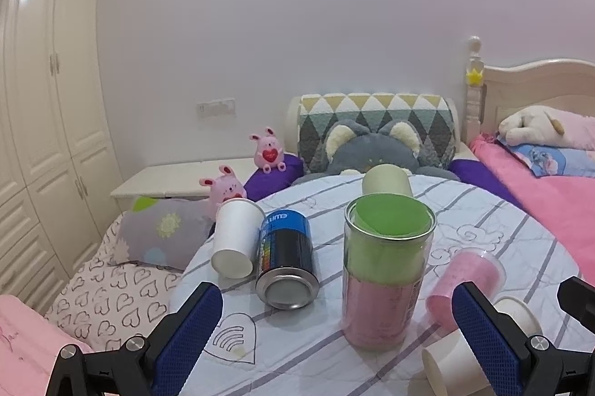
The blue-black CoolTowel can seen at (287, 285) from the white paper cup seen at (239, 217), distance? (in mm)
122
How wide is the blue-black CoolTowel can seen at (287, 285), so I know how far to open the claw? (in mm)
56
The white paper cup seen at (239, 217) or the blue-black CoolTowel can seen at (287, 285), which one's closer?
blue-black CoolTowel can
